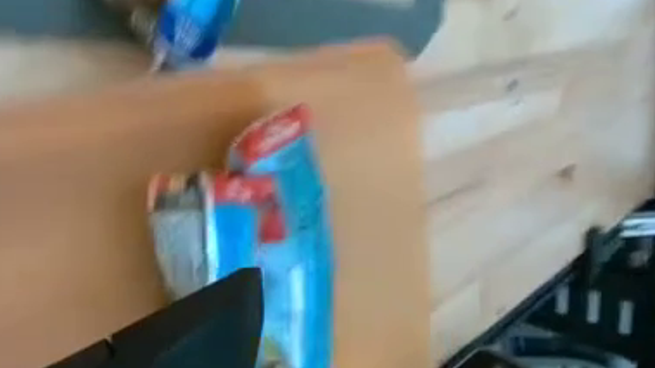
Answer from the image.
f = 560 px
[request] does the camera sit more than 20 centimetres from the spot at <533, 95>
Answer yes or no.
[reply] Yes.
[request] Depth reading at the spot at <260, 306> in cm?
[reply] 10.8 centimetres.
[request] Is the spot at <28, 270> set back farther from the camera than the spot at <469, 180>? Answer yes or no.
[reply] No.
[request] I want to know how far the spot at <571, 130> is from the camera. Measure in cm.
[reply] 41.8 centimetres.
[request] I'm trying to tell which is farther from the camera, the spot at <225, 365> or the spot at <6, 215>.
[reply] The spot at <6, 215>.
